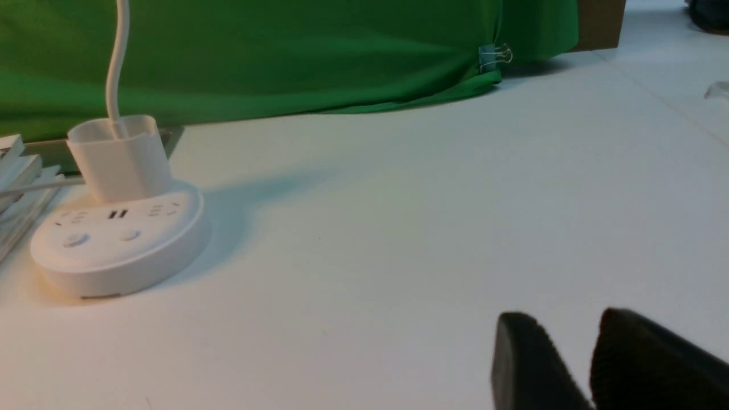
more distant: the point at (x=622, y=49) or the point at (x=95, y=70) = the point at (x=622, y=49)
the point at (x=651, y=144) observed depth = 0.504 meters
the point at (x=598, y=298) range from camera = 0.339 meters
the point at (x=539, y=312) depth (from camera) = 0.333 meters
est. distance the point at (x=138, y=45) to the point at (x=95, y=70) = 0.064 meters
